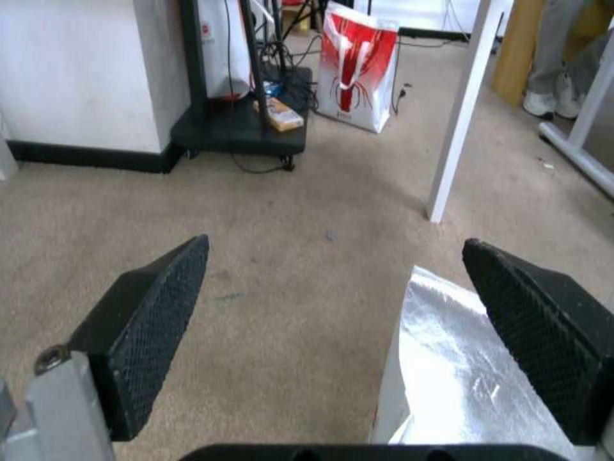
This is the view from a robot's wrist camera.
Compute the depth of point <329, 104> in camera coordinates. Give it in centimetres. 127.2cm
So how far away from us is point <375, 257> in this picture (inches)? 29.3in
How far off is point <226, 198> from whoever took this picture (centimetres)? 87.7cm
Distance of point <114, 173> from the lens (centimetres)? 92.0cm
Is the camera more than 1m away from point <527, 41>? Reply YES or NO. YES
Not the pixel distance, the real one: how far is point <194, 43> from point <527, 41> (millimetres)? 1585mm
